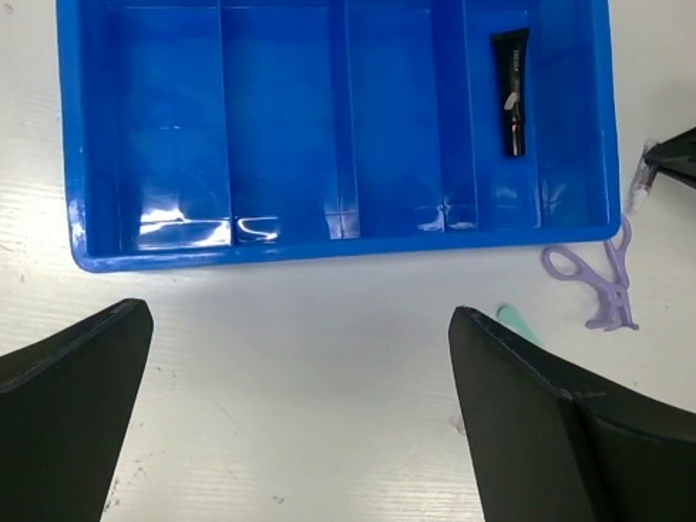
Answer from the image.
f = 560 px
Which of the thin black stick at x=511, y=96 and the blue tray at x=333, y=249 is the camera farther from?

The thin black stick

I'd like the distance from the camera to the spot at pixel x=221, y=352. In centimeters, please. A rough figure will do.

~41 cm

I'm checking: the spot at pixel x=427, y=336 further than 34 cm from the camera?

Yes

